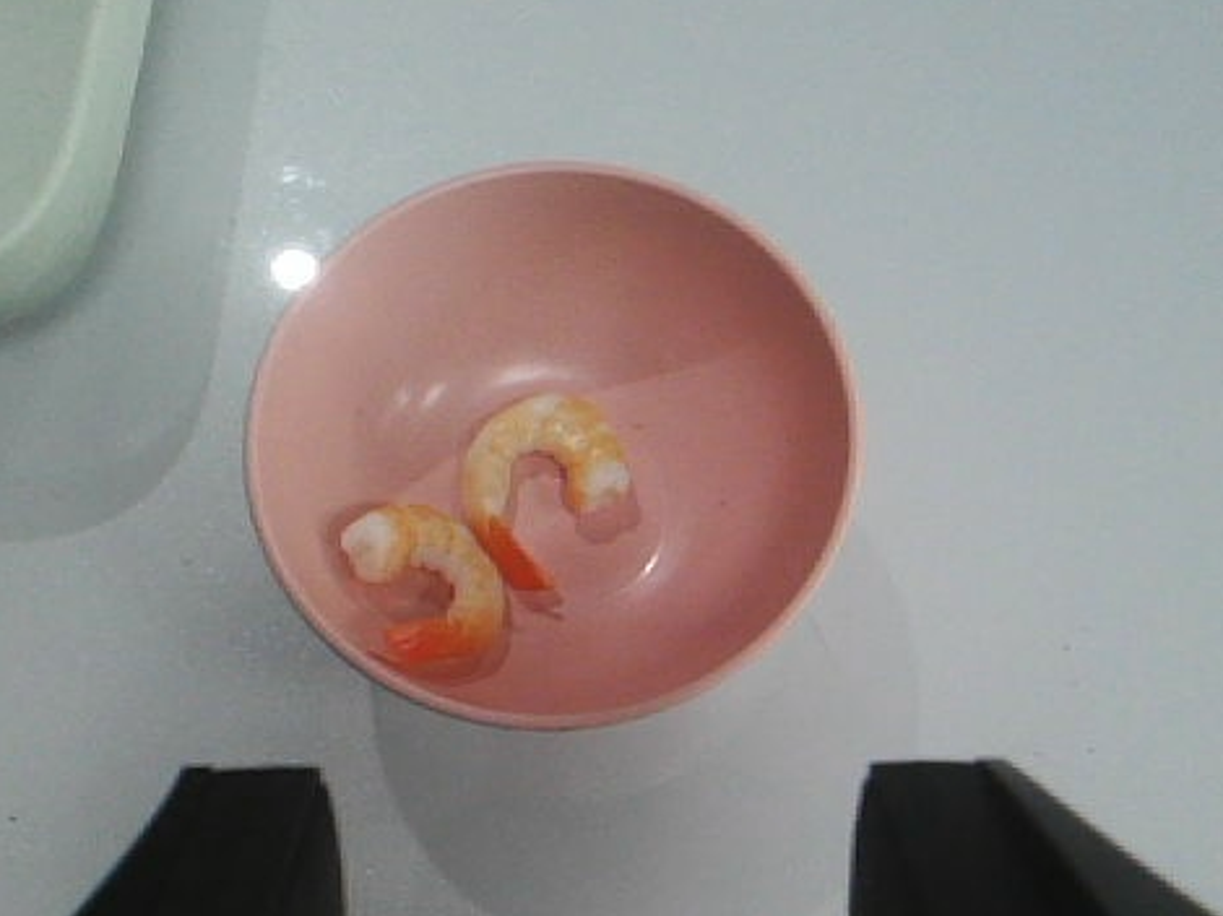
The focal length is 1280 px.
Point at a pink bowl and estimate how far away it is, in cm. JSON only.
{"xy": [602, 284], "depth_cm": 32.6}
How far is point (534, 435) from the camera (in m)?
0.33
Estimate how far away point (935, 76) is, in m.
0.39
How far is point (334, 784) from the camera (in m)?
0.32
